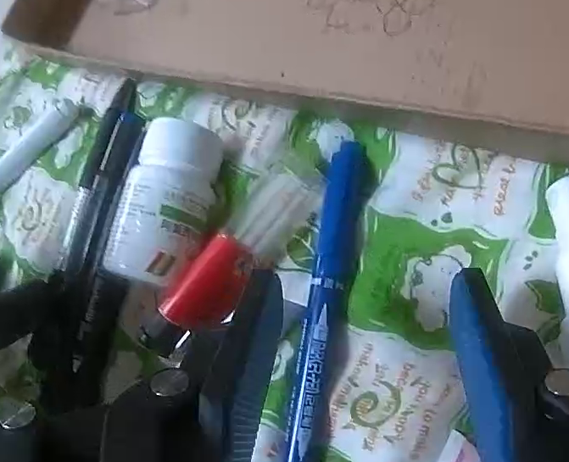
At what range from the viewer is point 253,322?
101 millimetres

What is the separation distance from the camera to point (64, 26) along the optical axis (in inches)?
10.37

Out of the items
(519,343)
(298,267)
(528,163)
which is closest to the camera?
(519,343)

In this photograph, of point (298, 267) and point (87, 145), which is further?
point (87, 145)

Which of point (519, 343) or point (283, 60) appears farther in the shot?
point (283, 60)

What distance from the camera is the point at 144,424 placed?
7.5 centimetres

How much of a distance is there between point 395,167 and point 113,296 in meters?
0.12

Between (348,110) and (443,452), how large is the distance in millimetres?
102

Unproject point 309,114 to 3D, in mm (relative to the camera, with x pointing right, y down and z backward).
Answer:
(8, -41, -181)

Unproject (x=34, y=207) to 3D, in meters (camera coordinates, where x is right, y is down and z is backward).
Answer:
(-0.121, -0.008, -0.232)

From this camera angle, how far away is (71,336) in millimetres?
193

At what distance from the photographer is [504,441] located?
69 mm

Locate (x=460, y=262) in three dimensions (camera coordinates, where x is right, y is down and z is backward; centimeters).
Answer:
(5.1, 1.0, -14.6)

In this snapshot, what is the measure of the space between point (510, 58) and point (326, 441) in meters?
0.13

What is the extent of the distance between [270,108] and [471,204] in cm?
8.2

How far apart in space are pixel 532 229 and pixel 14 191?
233 mm

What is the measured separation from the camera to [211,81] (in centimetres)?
16.3

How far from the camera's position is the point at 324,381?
0.15 metres

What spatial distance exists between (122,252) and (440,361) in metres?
0.11

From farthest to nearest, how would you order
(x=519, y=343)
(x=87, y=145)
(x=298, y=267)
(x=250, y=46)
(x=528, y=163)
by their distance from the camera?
(x=87, y=145)
(x=250, y=46)
(x=298, y=267)
(x=528, y=163)
(x=519, y=343)

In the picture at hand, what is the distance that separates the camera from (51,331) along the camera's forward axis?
0.20 metres

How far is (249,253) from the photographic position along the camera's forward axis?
0.17m

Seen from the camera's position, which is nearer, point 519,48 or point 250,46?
point 519,48
